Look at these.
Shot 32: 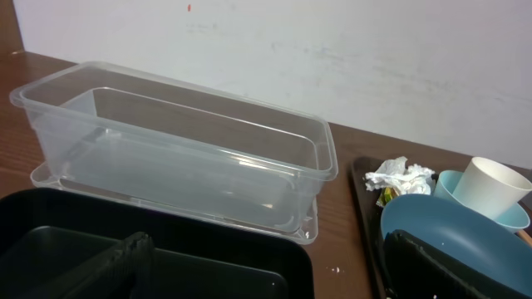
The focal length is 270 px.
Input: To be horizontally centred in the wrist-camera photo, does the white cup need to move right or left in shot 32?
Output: left
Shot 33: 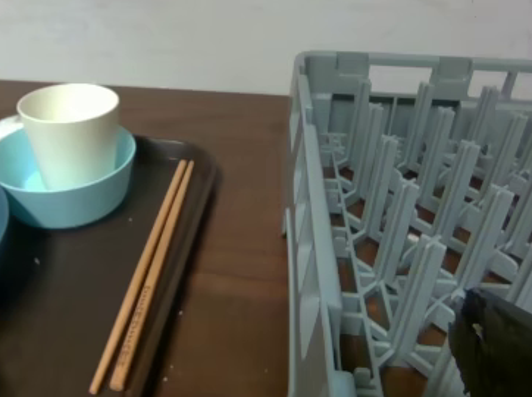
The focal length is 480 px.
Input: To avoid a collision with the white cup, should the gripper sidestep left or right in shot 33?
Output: right
